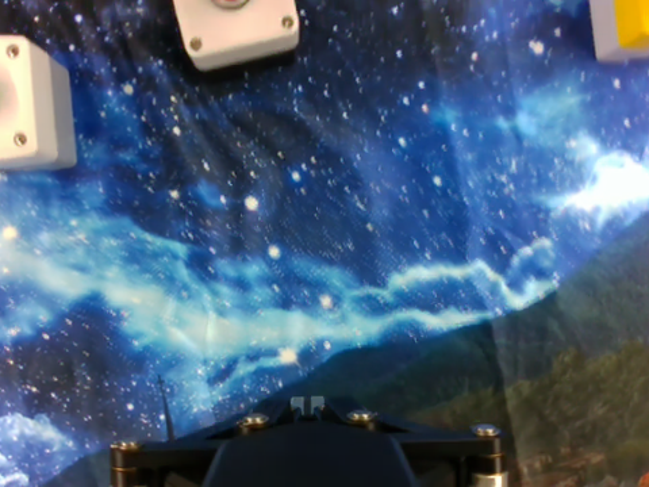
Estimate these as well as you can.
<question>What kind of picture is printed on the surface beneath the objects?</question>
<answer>A starry night sky over hills</answer>
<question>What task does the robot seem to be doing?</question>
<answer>It seems to be moving towards the boxes, perhaps to press a button, though it isn't touching any of them yet.</answer>
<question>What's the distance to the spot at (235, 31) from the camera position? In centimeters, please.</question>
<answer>37.4 cm.</answer>
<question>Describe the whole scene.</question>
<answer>A dark gripper with brass-coloured screws reaches in from the bottom edge over a cloth-like sheet printed with a blue starry sky and dark hills. Pale boxes, at least two with visible screws, sit along the upper part of the view and are cut off by its edges. The one at the top right has a yellow part.</answer>
